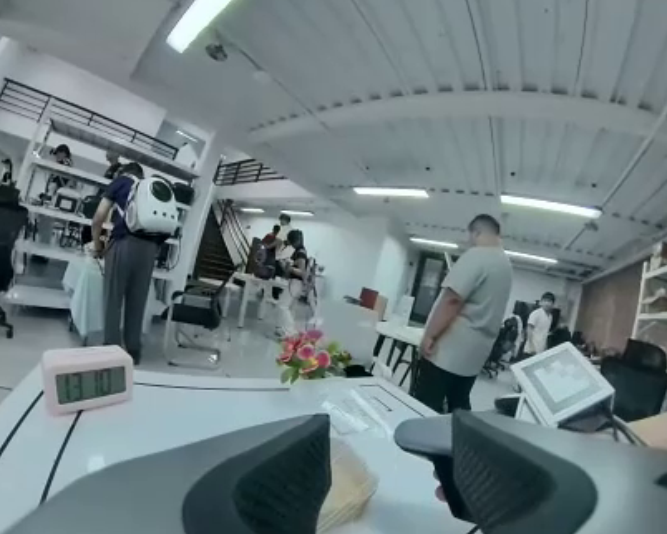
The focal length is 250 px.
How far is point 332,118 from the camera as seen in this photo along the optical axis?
2734mm

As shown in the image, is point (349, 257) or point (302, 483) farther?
point (349, 257)

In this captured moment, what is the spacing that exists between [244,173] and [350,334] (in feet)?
16.33

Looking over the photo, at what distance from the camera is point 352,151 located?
3495mm

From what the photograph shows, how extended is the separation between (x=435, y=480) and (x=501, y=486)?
0.35 m

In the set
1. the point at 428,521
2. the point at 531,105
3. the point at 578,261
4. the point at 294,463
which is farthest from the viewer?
the point at 578,261

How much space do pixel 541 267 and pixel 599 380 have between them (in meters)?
5.30

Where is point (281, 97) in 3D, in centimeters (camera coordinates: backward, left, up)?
(-271.6, 66.9, 196.0)

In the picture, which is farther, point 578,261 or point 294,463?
point 578,261

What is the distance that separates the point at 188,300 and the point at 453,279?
7.242ft

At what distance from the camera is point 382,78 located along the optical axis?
204.3cm

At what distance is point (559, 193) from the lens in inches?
95.03

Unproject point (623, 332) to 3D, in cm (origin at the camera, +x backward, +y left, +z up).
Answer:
(-217.4, -444.3, -90.0)

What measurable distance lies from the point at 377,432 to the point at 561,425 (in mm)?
354

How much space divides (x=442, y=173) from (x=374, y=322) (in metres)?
2.64

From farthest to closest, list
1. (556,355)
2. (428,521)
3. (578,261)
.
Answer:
(578,261)
(428,521)
(556,355)

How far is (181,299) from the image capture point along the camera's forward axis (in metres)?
2.20

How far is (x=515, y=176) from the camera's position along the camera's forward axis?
8.529ft

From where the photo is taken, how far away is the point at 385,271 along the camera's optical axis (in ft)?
14.69

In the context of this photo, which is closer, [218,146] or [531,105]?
[531,105]

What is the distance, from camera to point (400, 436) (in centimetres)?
19.3

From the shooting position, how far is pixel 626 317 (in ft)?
7.17

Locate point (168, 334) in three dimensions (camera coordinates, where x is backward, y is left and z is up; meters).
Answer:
(-1.963, 1.410, -0.519)
